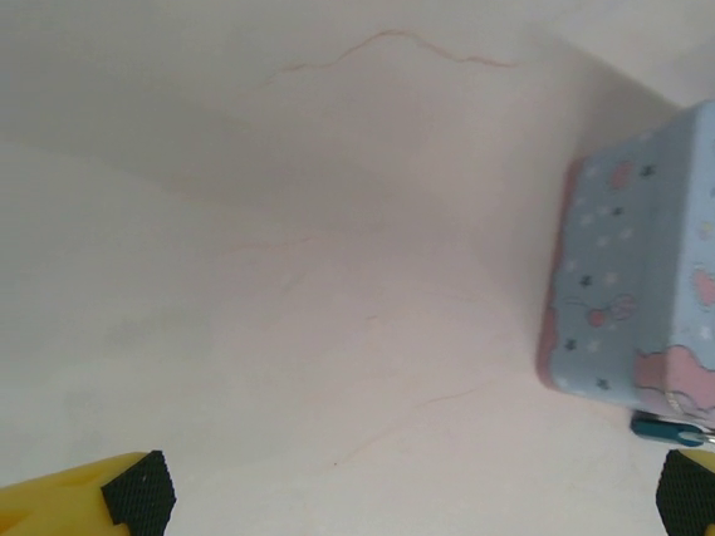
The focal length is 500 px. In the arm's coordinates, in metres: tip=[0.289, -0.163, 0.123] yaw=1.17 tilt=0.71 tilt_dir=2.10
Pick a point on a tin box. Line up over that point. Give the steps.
Tin box: at (679, 280)
Spot straight below the gripper: (282, 410)
Gap right in the picture ~ 0.127 m
Gap up in the picture ~ 0.046 m
Picture right, in the arm's axes = (cos(yaw), sin(yaw)) = (cos(1.17), sin(1.17)) = (0.390, 0.921)
Picture up, in the arm's axes = (-sin(yaw), cos(yaw)) = (-0.921, 0.390)
Move = gap right * picture right + gap up * picture up = 0.127 * (0.390, 0.921) + 0.046 * (-0.921, 0.390) = (0.007, 0.135) m
Goal = tip + move = (0.289, -0.163) + (0.007, 0.135) = (0.296, -0.028) m
Distance to move = sqrt(0.007**2 + 0.135**2) = 0.135 m
Lined up already (within 0.02 m)? 0.135 >= 0.02, so no
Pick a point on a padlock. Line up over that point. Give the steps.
Padlock: at (665, 429)
Spot straight below the gripper: (282, 410)
Gap right in the picture ~ 0.190 m
Gap up in the picture ~ -0.021 m
Picture right, in the arm's axes = (cos(yaw), sin(yaw)) = (cos(1.17), sin(1.17)) = (0.390, 0.921)
Picture up, in the arm's axes = (-sin(yaw), cos(yaw)) = (-0.921, 0.390)
Move = gap right * picture right + gap up * picture up = 0.190 * (0.390, 0.921) + (-0.021) * (-0.921, 0.390) = (0.093, 0.167) m
Goal = tip + move = (0.289, -0.163) + (0.093, 0.167) = (0.382, 0.004) m
Distance to move = sqrt(0.093**2 + 0.167**2) = 0.191 m
Lined up already (within 0.02 m)? 0.191 >= 0.02, so no
